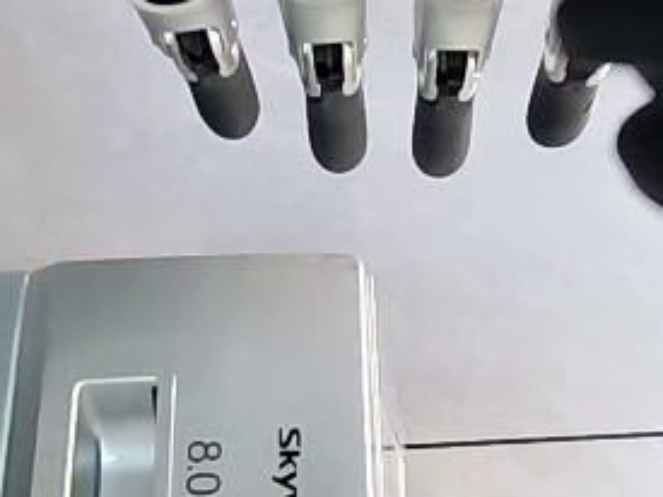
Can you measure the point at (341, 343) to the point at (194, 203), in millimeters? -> 556 mm
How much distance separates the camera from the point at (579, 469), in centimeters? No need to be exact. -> 73 cm
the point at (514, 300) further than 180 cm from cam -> No
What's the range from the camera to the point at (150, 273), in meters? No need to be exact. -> 0.29 m
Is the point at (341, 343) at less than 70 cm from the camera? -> Yes
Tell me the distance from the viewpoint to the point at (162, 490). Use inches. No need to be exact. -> 11 in
